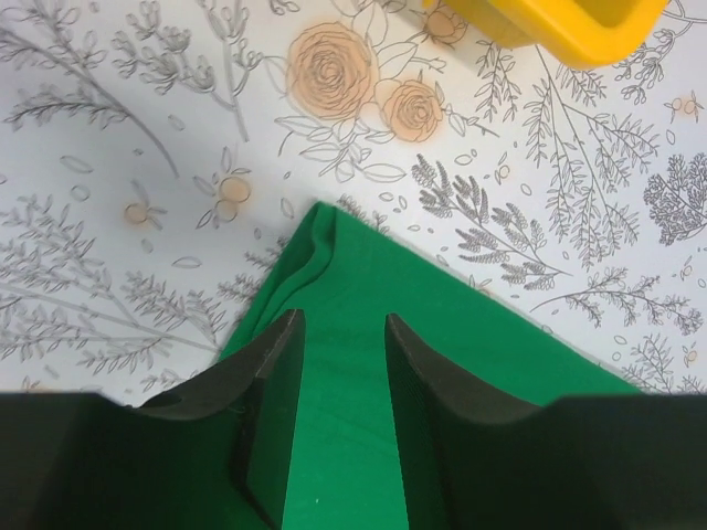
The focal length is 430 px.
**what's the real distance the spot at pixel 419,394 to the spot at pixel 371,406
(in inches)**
6.3in

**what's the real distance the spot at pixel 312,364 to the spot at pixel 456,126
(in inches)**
5.3in

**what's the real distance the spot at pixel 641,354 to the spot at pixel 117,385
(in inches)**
12.0in

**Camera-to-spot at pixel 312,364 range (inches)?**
8.6in

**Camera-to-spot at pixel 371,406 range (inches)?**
9.2in

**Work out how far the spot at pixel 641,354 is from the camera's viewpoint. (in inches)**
10.7in

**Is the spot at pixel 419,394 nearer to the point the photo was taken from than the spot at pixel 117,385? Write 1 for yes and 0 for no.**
1

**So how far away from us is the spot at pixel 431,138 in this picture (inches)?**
8.0in

